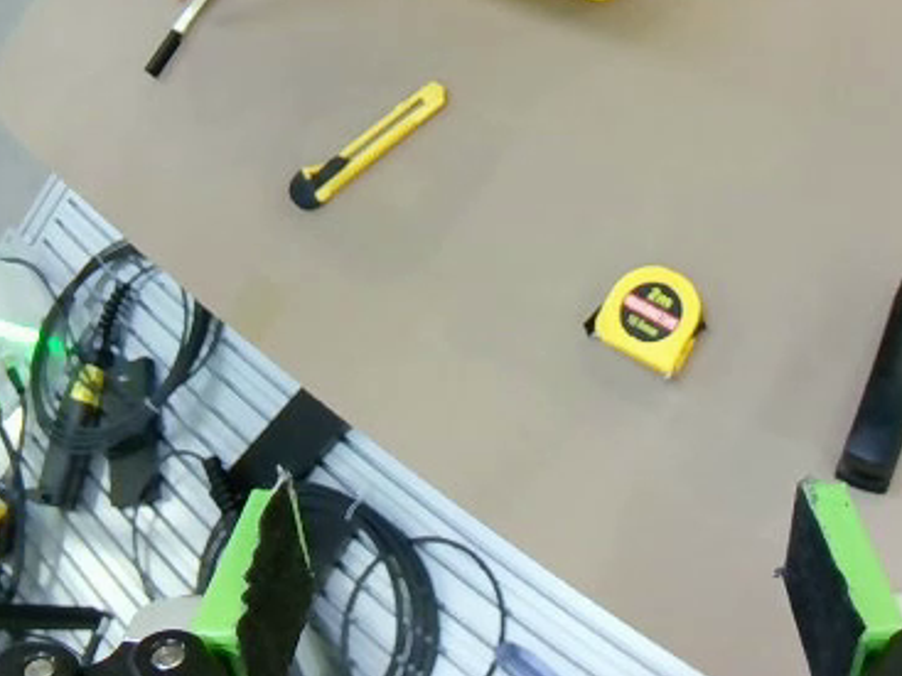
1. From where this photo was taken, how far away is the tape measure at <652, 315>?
53.5 cm or so.
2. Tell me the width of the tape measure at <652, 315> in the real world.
I'd say 6.0 cm.
